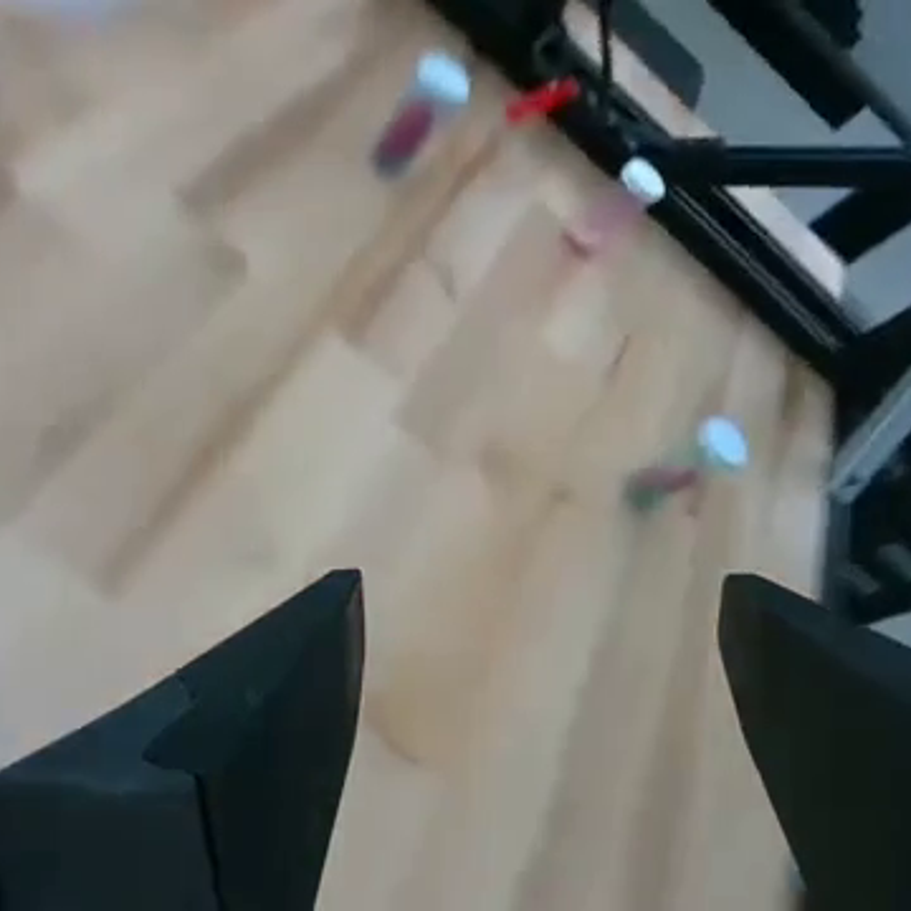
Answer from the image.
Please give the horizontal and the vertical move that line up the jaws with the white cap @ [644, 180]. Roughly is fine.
That's 3 in to the right and 2 in up.
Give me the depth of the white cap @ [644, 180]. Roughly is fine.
Roughly 18 in from the viewpoint.
